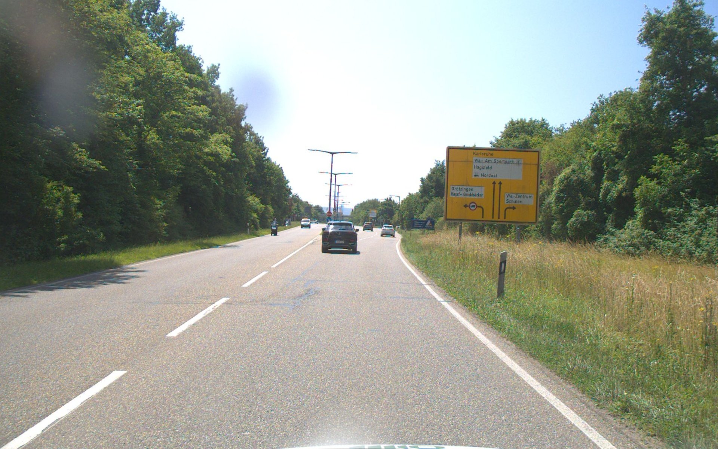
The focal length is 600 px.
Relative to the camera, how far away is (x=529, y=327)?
8.70 m

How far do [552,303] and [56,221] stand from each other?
1766 cm

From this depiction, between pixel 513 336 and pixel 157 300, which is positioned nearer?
pixel 513 336

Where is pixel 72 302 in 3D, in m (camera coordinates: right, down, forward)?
(-5.32, 1.41, 10.99)

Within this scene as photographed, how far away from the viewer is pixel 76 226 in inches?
884

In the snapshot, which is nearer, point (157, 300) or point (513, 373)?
point (513, 373)

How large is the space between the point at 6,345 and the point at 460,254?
54.5ft

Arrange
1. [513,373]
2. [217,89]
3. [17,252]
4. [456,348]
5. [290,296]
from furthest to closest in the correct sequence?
[217,89], [17,252], [290,296], [456,348], [513,373]

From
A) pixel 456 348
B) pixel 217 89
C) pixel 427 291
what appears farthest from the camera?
pixel 217 89

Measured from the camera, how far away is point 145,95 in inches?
1328

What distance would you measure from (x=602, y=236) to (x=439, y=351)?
1432 inches

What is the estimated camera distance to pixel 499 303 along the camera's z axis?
10.8m

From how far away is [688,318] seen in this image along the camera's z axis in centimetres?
739

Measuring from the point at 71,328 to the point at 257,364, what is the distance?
3316 mm

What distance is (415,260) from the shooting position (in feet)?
82.2

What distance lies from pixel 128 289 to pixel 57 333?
5.14 metres

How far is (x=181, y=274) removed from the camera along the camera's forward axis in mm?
16726

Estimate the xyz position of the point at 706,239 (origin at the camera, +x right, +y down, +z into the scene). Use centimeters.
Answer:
(1706, 88, 3013)

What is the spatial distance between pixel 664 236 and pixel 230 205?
47.9 metres

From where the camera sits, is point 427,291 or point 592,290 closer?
point 592,290

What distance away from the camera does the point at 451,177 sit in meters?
26.4

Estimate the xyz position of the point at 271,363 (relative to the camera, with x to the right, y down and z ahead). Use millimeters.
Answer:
(-1020, 1486, 6602)

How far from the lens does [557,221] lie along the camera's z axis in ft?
145
